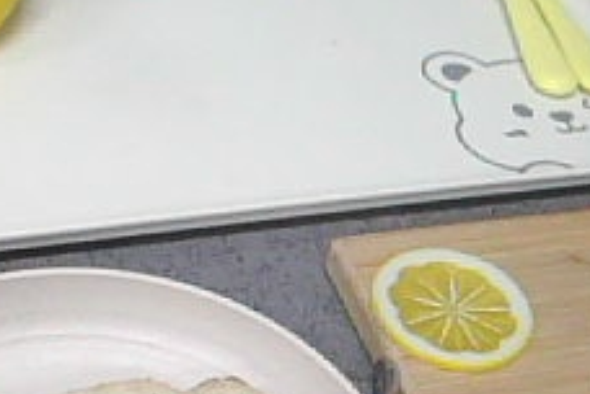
Horizontal centring check: should the round white plate at (1, 338) move left or right, with the camera held still?

Right.

Horizontal direction for moving the white tray at (254, 53) to the round white plate at (1, 338)? (left/right)

Left.

Does the lemon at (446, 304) measure narrower than 4 cm?

Nope.

If the lemon stays put, which way does the round white plate at (1, 338) go to reach it, right or left?

Right.

To head to the round white plate at (1, 338), should the white tray at (254, 53) move down or up in the image?

Down.

